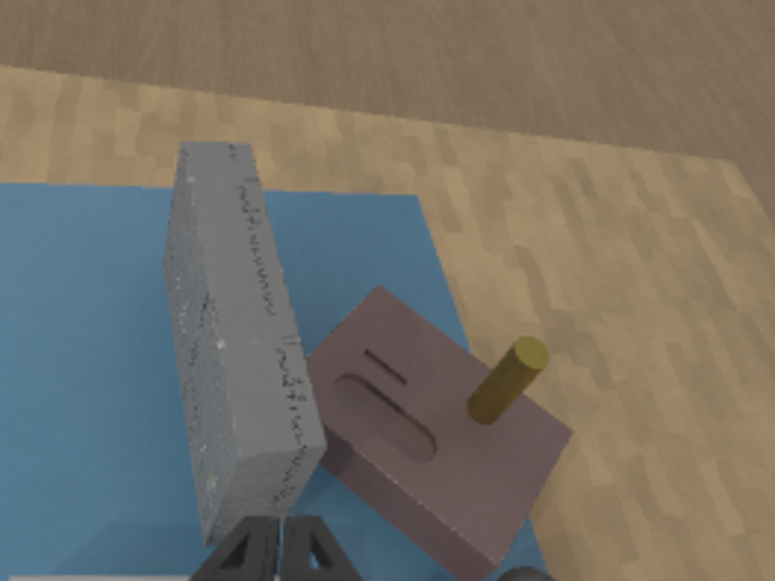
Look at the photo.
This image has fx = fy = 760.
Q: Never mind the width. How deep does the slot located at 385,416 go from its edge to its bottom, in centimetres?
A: About 0.6 cm.
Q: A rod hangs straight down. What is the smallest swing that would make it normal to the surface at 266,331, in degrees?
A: About 0°.
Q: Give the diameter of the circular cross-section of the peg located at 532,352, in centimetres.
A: About 1.7 cm.
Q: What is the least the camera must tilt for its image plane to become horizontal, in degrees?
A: About 41°.
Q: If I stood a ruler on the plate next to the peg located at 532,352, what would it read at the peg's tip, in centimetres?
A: About 5.6 cm.
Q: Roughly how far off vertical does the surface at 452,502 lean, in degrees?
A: About 89°.
